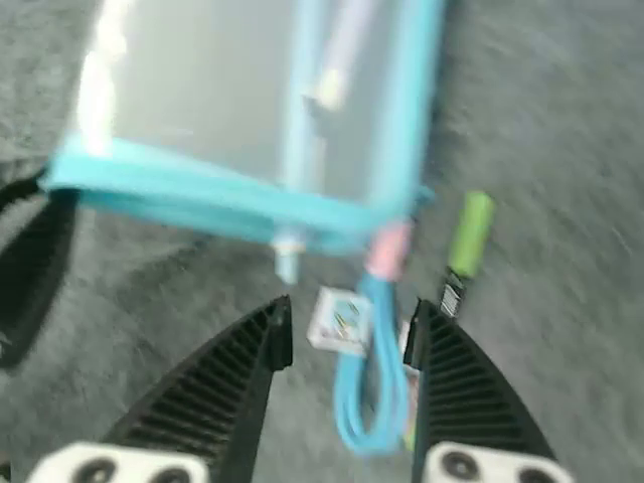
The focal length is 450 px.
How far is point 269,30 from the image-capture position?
21.7 centimetres

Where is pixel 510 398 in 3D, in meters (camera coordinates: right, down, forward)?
(0.036, 0.032, 0.093)

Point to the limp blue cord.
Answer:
(377, 296)

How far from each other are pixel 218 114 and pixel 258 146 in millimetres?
24

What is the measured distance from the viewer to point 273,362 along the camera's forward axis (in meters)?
0.119

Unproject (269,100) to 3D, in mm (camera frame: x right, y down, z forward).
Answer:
(-31, -69, 221)

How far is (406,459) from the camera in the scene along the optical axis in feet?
0.810

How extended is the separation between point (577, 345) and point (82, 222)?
0.860 ft

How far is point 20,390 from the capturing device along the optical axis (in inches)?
9.36

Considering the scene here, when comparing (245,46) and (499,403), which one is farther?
(245,46)

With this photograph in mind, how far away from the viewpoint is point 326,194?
0.742ft

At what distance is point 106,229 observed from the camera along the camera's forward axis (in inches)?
8.94

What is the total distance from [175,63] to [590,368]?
0.263 meters

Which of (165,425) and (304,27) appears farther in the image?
(304,27)

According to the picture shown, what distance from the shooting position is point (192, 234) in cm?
22.8

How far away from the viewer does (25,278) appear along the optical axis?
14.8cm

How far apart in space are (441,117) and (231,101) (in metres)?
0.103

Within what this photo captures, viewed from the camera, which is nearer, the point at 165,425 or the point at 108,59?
the point at 165,425
